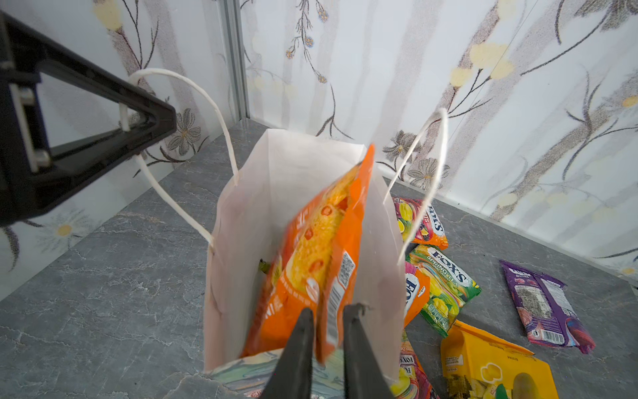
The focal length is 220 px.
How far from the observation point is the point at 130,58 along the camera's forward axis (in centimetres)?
40.3

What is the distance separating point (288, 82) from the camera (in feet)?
2.026

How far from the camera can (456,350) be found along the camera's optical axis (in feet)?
1.158

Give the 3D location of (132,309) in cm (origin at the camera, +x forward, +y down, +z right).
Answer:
(35.4, 17.0, -30.4)

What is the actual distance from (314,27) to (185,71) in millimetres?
306

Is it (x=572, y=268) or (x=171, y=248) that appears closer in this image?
(x=171, y=248)

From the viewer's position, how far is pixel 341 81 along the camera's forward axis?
0.565m

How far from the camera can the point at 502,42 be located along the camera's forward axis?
415 mm

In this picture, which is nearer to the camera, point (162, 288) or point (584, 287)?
point (162, 288)

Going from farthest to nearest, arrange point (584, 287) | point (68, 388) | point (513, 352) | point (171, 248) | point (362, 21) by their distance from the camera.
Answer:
point (584, 287) > point (362, 21) > point (171, 248) > point (513, 352) > point (68, 388)

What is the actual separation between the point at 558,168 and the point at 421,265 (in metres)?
0.382

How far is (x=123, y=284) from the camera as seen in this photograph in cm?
37.3

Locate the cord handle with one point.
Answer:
(220,116)

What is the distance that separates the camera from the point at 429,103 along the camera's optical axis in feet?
1.705

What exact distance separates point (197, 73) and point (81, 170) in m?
0.556

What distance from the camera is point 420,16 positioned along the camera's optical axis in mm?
435

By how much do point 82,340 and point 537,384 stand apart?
2.143 ft

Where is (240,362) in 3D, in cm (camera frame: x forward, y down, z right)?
(12.0, 8.4, -4.5)

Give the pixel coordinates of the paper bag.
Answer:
[262,194]

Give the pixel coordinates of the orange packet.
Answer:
(321,241)
